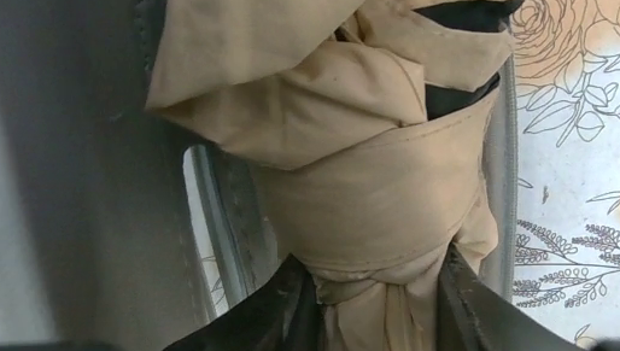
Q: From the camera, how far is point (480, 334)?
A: 7.7 centimetres
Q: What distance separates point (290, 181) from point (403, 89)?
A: 3.1 centimetres
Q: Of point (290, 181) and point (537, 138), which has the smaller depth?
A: point (290, 181)
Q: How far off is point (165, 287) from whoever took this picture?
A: 17.7 centimetres
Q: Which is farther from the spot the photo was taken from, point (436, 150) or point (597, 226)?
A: point (597, 226)
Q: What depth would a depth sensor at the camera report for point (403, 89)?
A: 10.4 centimetres
